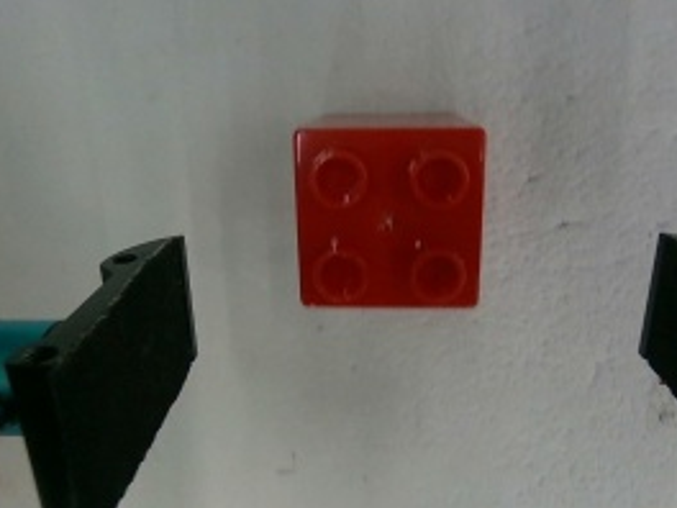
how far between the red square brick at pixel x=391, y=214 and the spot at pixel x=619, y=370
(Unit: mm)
Around 93 mm, point to point.
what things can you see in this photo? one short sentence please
there's a red toy brick with four studs on a pale surface, with black gripper fingers at the edges.
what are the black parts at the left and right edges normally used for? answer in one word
gripping
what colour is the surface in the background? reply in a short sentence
the surface is a whitish grey.
